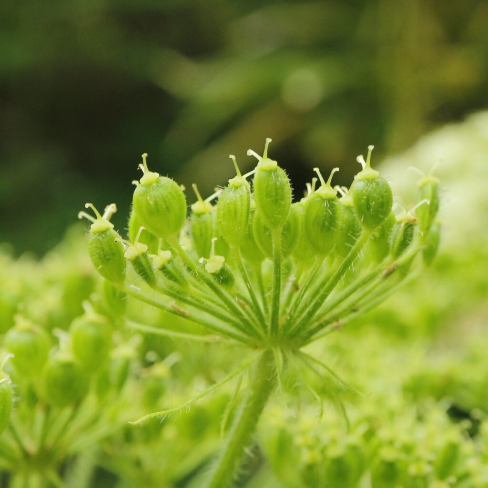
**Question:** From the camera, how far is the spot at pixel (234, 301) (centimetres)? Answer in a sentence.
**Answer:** The camera's distance to the spot at pixel (234, 301) comes out to 9.5 cm.

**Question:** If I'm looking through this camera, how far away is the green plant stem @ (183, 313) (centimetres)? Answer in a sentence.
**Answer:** Measured from the camera, the green plant stem @ (183, 313) is 9.6 cm away.

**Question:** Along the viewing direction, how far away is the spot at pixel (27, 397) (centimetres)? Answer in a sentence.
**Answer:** The distance from the camera to the spot at pixel (27, 397) is 11.0 cm.

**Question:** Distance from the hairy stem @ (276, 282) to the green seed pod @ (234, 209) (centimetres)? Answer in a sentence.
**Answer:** Taking depth into account, the green seed pod @ (234, 209) and the hairy stem @ (276, 282) are 0.8 cm apart.

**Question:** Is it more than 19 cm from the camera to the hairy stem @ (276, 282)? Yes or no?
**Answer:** no

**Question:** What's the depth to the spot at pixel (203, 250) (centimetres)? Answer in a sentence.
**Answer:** The spot at pixel (203, 250) is at a depth of 9.8 cm.

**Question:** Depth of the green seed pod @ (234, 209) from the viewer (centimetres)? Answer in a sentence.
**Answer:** Relative to the camera, the green seed pod @ (234, 209) sits at a depth of 9.4 cm.

